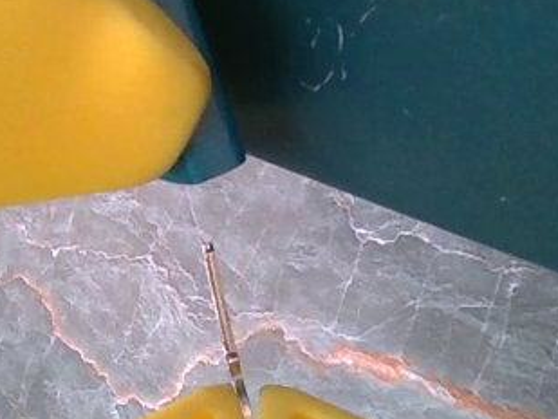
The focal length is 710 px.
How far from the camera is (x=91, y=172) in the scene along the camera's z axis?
0.068m

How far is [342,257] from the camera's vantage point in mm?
178

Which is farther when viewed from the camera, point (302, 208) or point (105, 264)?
point (105, 264)

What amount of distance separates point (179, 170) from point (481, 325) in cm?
9.5

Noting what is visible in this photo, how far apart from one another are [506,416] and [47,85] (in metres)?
0.117

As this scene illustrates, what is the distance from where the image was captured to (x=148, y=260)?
0.721 feet

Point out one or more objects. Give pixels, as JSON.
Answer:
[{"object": "key", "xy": [228, 336]}, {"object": "padlock", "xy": [185, 17]}]

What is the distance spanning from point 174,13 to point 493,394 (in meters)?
0.105

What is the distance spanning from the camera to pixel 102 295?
227mm

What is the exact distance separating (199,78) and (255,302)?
0.125 m

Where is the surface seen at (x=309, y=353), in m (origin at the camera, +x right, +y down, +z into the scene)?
(0.007, 0.034, 0.174)

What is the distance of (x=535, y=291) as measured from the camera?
0.483 feet

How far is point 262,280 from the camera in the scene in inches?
7.50

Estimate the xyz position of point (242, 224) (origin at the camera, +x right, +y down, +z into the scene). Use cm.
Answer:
(-1.0, 0.4, 20.1)

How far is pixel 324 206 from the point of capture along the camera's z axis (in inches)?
7.33

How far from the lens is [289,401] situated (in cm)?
8.8

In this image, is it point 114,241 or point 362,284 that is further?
point 114,241

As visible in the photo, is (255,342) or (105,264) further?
(105,264)
